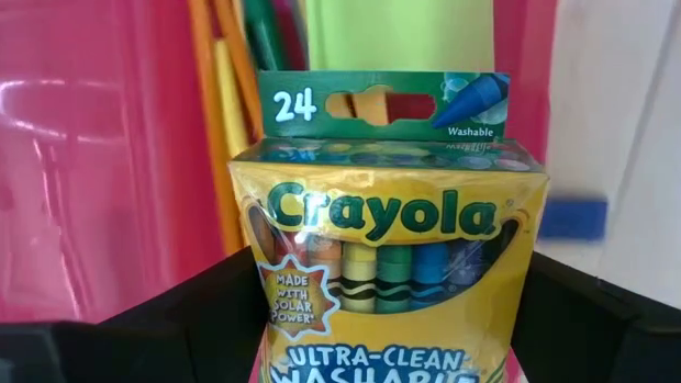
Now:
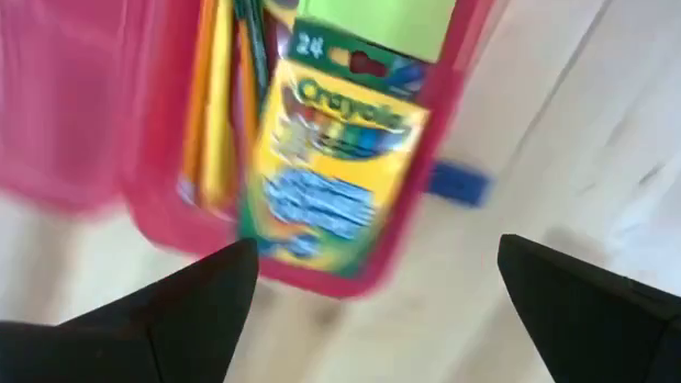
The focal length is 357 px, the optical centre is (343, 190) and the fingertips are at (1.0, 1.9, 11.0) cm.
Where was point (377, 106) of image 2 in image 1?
[432, 200]
